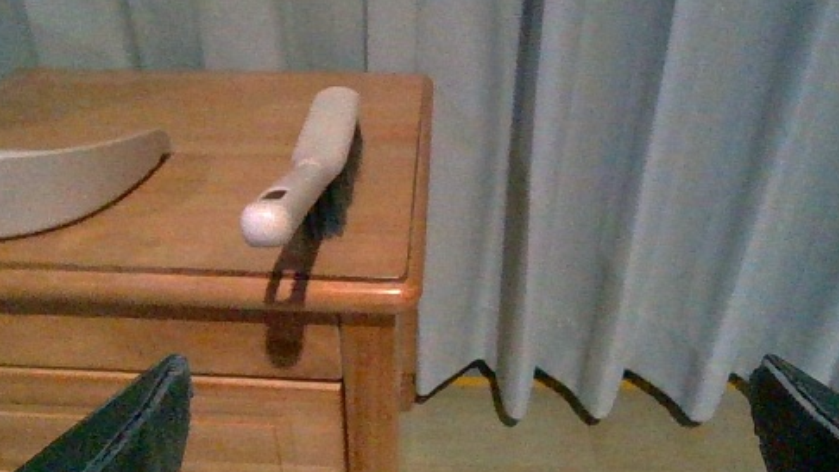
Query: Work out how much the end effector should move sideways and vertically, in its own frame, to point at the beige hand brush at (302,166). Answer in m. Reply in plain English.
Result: The sideways and vertical offset from the gripper's axis to the beige hand brush at (302,166) is 0.069m to the left and 0.100m down.
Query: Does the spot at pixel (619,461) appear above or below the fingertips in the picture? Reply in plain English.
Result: In the picture, the spot at pixel (619,461) is below the fingertips.
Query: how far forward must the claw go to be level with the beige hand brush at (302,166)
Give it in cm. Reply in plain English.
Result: In the gripper's forward direction, the gap from the tips to the beige hand brush at (302,166) measures 28.5cm.
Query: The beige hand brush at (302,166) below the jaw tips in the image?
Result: No.
